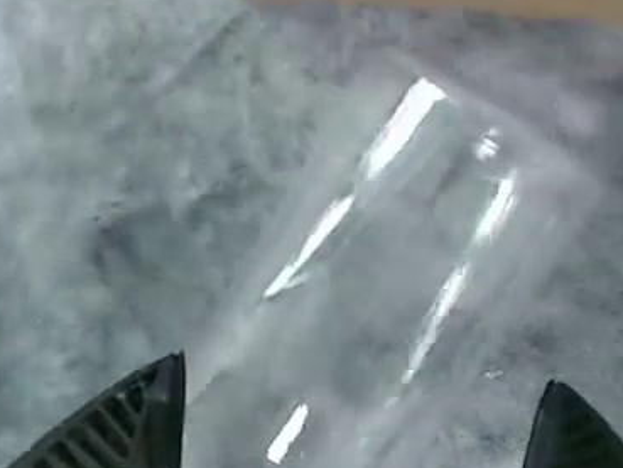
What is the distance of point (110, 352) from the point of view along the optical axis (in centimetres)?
16.8

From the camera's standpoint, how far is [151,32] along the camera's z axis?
170 mm

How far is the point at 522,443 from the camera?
14.9 cm

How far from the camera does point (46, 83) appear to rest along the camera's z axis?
0.174 m

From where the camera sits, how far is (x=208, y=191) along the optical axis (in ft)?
0.541

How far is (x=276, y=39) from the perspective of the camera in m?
0.164

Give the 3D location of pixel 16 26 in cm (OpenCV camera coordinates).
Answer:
(-6.9, -4.9, 17.7)

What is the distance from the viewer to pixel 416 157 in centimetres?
15.6

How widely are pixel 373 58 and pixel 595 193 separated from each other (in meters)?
0.051

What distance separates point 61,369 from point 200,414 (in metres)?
0.035

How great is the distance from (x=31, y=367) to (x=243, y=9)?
0.094 m

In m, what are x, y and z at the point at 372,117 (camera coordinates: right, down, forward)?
(0.012, -0.024, 0.158)

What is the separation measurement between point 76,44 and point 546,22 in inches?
3.97

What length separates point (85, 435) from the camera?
0.351ft

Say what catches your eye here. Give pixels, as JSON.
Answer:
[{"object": "clear bottle", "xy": [384, 264]}]
